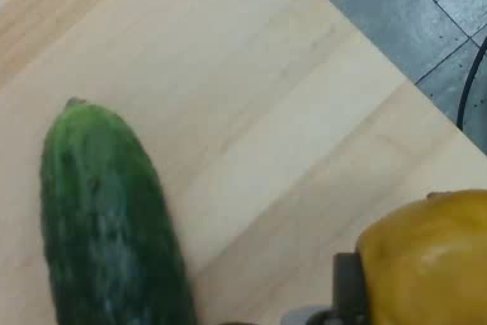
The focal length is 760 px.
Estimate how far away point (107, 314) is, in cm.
22.1
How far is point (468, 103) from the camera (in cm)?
99.7
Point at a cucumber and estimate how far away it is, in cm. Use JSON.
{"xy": [119, 287], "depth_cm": 22.3}
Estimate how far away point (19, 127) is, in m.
0.270
